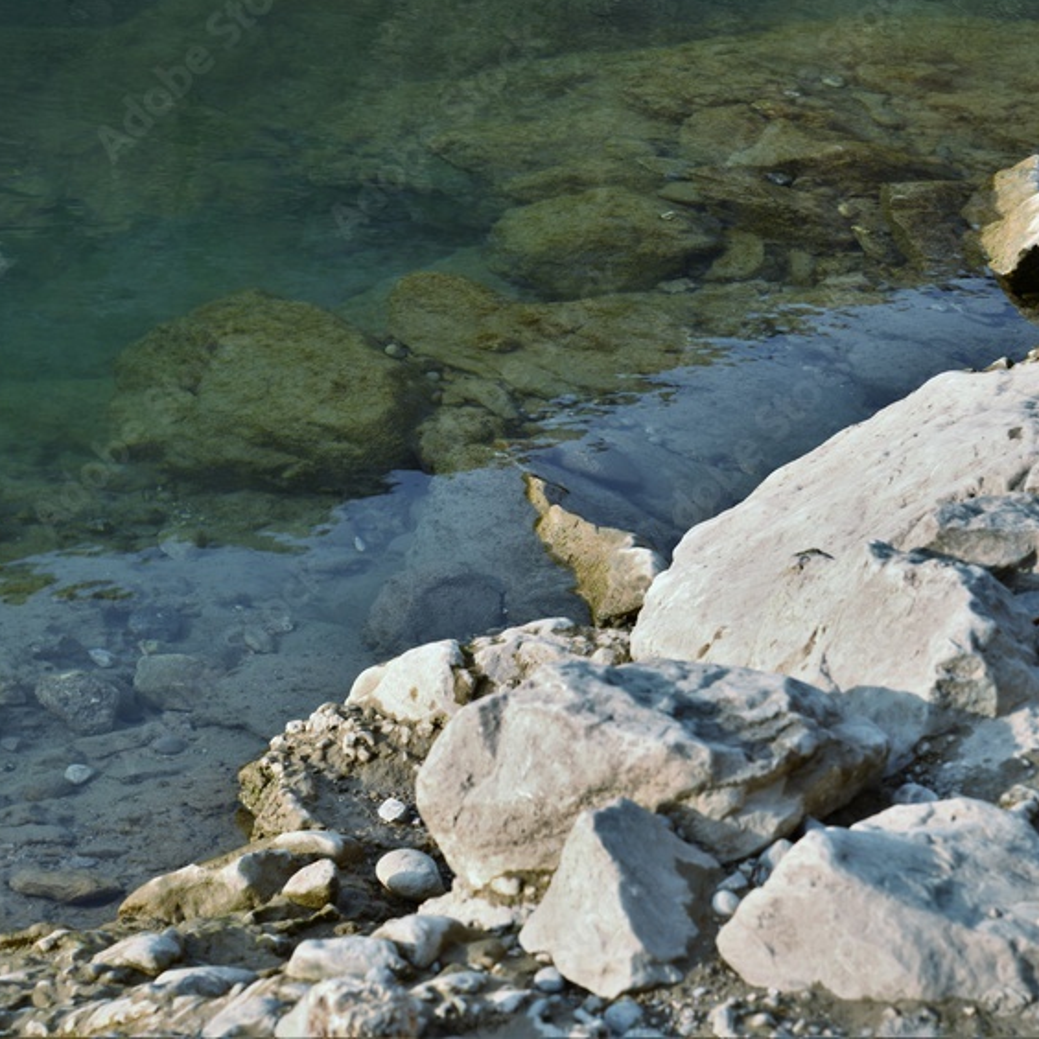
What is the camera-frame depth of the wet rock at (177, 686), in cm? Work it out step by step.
Edges: (133, 682), (211, 682)
Actual span across the line of sight ≈ 30.2 cm
Span in pixels = 211 - 133 = 78 px
Focal length ≈ 1530 px
Distance from the camera = focal length * actual span / span in pixels = 1530 * 30.2 / 78 = 592.4 cm
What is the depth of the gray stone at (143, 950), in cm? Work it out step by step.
Edges: (91, 959), (184, 951)
Actual span across the line of sight ≈ 23.7 cm
Span in pixels = sqrt((184 - 91)^2 + (959 - 951)^2) = 93 px
Distance from the camera = focal length * actual span / span in pixels = 1530 * 23.7 / 93 = 389.9 cm
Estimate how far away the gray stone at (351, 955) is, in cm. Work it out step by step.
Edges: (283, 970), (403, 961)
Actual span across the line of sight ≈ 27.7 cm
Span in pixels = sqrt((403 - 283)^2 + (970 - 961)^2) = 120 px
Distance from the camera = focal length * actual span / span in pixels = 1530 * 27.7 / 120 = 353.2 cm
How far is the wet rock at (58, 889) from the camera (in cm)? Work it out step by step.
Edges: (9, 887), (122, 889)
Actual span across the line of sight ≈ 36.1 cm
Span in pixels = sqrt((122 - 9)^2 + (889 - 887)^2) = 113 px
Distance from the camera = focal length * actual span / span in pixels = 1530 * 36.1 / 113 = 488.8 cm
